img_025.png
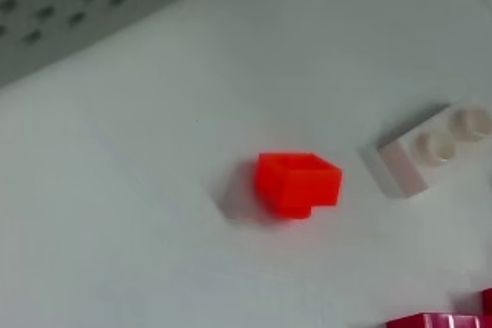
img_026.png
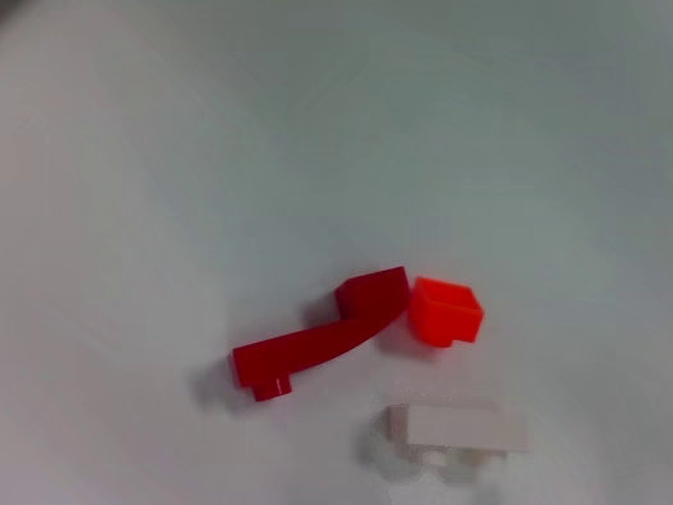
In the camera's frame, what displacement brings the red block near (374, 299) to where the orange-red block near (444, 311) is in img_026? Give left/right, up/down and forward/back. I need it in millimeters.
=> 18mm right, 3mm down, 1mm forward
